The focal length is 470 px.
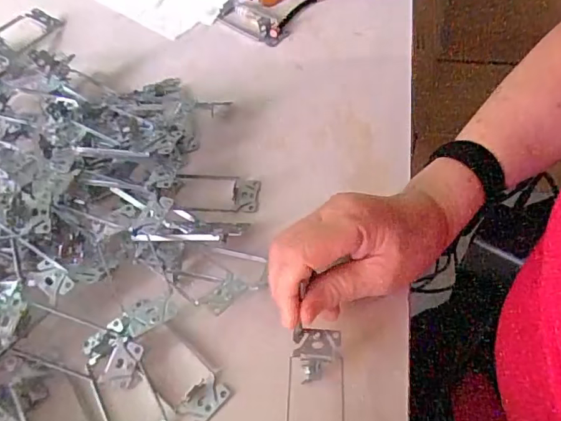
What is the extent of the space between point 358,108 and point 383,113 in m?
0.03

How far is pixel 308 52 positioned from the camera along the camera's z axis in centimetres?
50.8

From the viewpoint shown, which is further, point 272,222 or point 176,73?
point 176,73

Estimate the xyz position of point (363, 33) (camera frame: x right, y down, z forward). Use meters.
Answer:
(0.093, -0.196, 0.514)

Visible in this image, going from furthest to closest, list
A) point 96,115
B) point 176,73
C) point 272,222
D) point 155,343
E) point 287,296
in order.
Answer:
1. point 176,73
2. point 96,115
3. point 272,222
4. point 155,343
5. point 287,296

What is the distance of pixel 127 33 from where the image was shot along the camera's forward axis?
1.841 ft

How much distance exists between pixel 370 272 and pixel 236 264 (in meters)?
0.12

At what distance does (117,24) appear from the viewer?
0.57 meters

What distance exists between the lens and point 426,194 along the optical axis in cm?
33.0

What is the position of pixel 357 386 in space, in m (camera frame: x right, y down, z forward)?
(0.054, 0.121, 0.322)

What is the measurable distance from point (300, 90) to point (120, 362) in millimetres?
302

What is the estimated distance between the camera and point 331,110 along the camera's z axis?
1.535 feet

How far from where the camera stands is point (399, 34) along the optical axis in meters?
0.51

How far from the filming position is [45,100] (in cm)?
47.7

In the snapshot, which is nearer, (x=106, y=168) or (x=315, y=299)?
(x=315, y=299)

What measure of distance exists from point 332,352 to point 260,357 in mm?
55

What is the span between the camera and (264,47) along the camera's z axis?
1.705ft

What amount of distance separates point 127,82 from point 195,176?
6.43 inches

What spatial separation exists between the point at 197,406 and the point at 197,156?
221 millimetres

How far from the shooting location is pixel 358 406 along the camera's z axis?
31.5 centimetres

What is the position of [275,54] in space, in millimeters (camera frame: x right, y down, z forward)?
(-3, -169, 512)

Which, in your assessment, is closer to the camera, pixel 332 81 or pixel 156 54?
pixel 332 81

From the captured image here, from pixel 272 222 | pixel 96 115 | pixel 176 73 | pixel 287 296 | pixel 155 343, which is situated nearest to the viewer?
pixel 287 296
